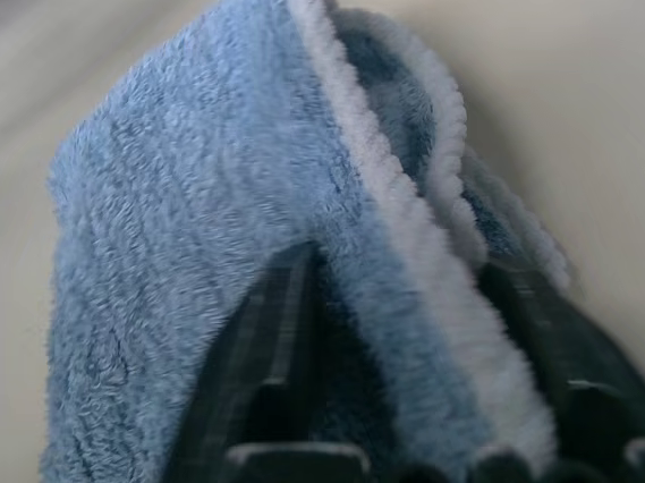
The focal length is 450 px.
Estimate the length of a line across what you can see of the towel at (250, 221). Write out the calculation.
Actual size ≈ 12.2 cm
Edge pixels: (58, 221), (535, 221)
Size in pixels = 535 − 58 = 477 px
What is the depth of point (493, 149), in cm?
12.4
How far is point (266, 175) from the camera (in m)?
0.101
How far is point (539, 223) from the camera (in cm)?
10.6
